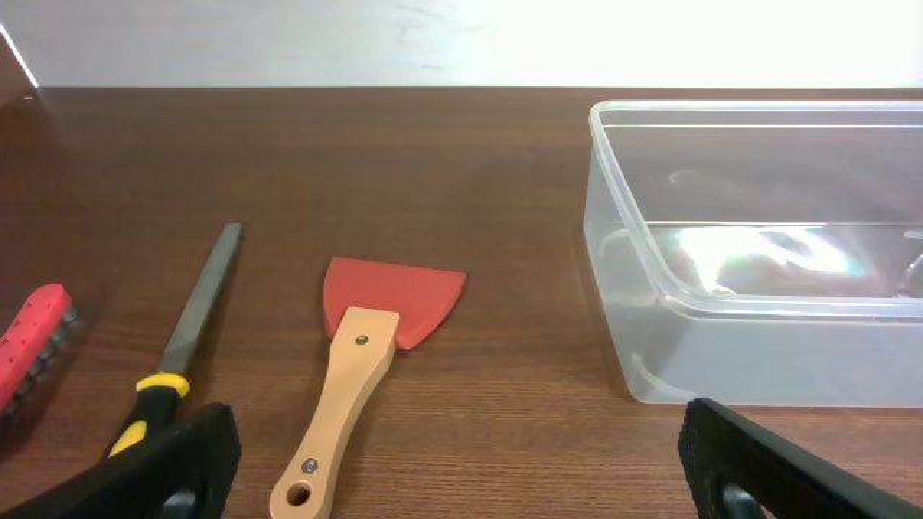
Counting only the direction the gripper points, the container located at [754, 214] is ahead of the jaw tips by 26.7 centimeters.
The TCP must translate sideways to align with the container, by 22.4 centimeters right.
